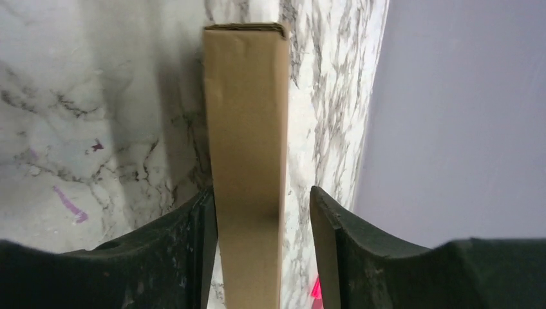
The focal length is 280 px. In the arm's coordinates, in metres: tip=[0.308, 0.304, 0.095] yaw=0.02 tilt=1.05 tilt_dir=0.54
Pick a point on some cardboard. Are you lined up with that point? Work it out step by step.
Cardboard: at (245, 51)
Going straight down, the gripper lands at: (170, 158)
Error right in the picture ≈ -0.020 m, ignoring height (the point only appears right of the landing spot because of the viewpoint)
Error up in the picture ≈ 0.071 m
Picture right, in the arm's axes = (cos(yaw), sin(yaw)) = (cos(0.02), sin(0.02)) = (1.000, 0.020)
Picture up, in the arm's axes = (-sin(yaw), cos(yaw)) = (-0.020, 1.000)
Move = error right · picture right + error up · picture up = -0.020 · (1.000, 0.020) + 0.071 · (-0.020, 1.000) = (-0.021, 0.071) m
New position = tip + move = (0.308, 0.304) + (-0.021, 0.071) = (0.287, 0.375) m
Distance to move = √((-0.021)² + 0.071²) = 0.074 m
Lined up (within 0.02 m)? 0.074 ≥ 0.02, so no
